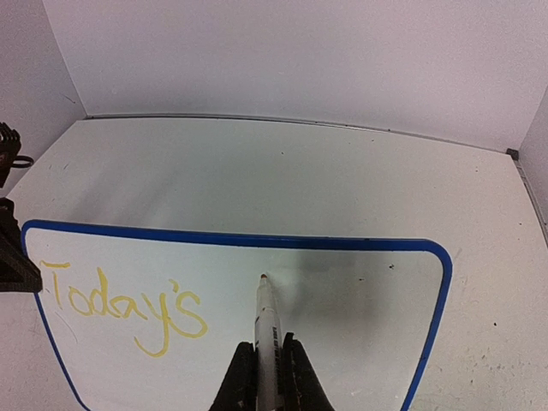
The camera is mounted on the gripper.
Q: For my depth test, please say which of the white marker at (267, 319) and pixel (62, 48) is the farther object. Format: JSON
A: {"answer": "pixel (62, 48)"}
